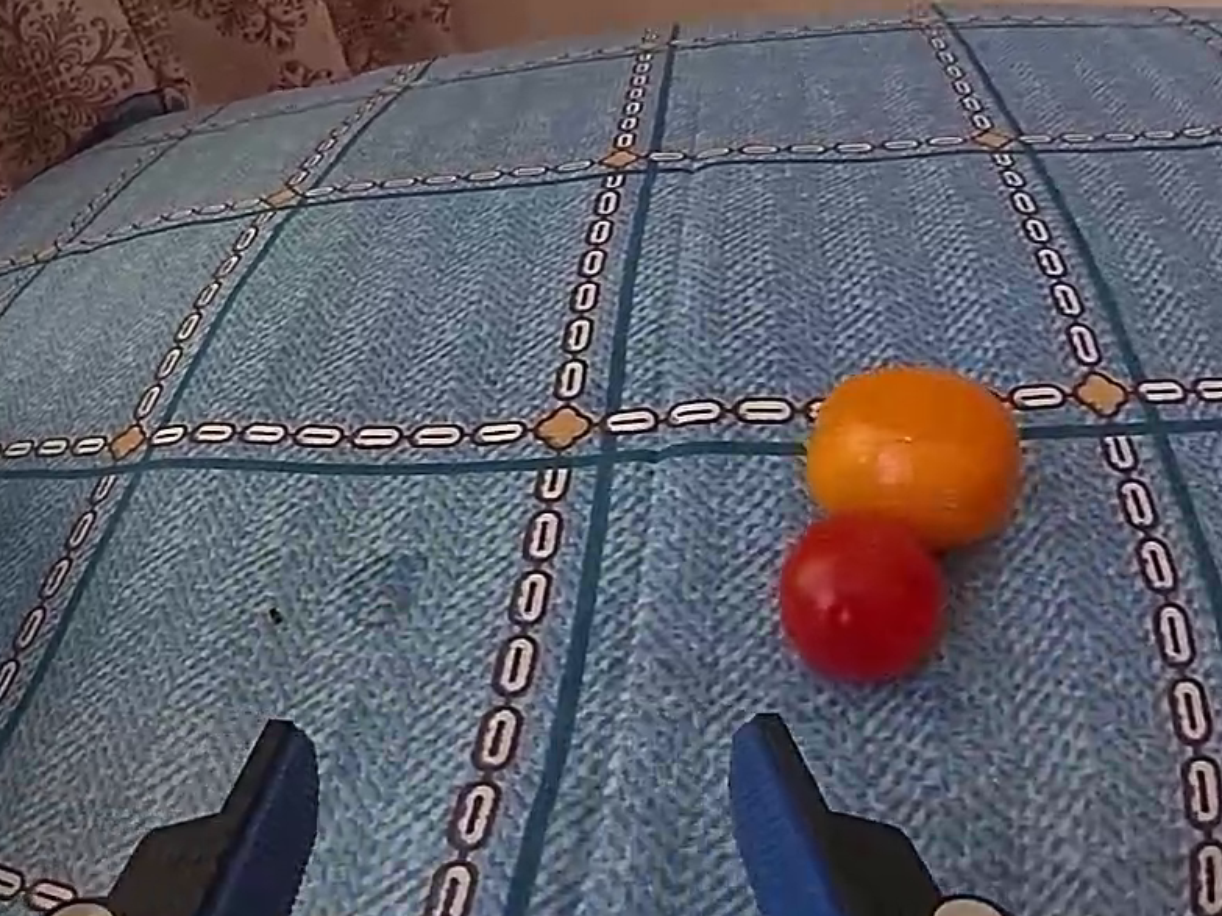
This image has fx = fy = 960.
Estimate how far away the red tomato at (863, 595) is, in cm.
16.1
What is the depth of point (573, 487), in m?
0.210
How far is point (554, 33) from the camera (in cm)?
101.2
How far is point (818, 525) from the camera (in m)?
0.159
